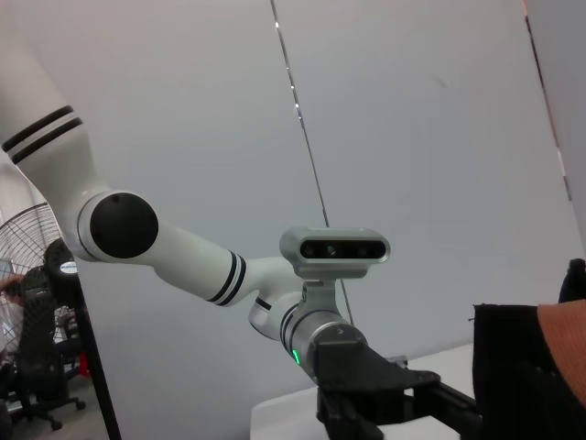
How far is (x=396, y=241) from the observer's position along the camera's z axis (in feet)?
2.999

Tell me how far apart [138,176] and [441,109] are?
0.498 metres

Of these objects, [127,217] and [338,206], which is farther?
[338,206]

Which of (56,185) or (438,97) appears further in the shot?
(438,97)

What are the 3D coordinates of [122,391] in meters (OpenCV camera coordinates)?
(-0.276, 0.266, 0.874)

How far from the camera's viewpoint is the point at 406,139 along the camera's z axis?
35.77 inches

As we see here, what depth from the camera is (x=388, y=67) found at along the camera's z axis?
0.900 metres

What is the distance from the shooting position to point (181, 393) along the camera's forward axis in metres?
0.882

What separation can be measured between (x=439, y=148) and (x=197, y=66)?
0.411 m

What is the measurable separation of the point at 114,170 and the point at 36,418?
9.833 ft

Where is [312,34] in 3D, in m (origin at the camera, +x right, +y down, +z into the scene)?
(0.021, -0.296, 0.883)

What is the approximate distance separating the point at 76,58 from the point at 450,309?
0.713 metres

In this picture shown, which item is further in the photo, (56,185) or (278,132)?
(278,132)

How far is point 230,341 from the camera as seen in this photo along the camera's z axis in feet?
2.910

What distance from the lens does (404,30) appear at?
0.899 meters

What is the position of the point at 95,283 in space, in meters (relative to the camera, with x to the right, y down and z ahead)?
(-0.314, 0.096, 0.863)

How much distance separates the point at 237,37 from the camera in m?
0.870

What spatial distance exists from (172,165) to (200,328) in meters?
0.261

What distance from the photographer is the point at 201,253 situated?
22.47 inches

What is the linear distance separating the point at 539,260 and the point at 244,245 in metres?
0.496

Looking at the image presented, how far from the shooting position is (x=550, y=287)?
3.101 feet
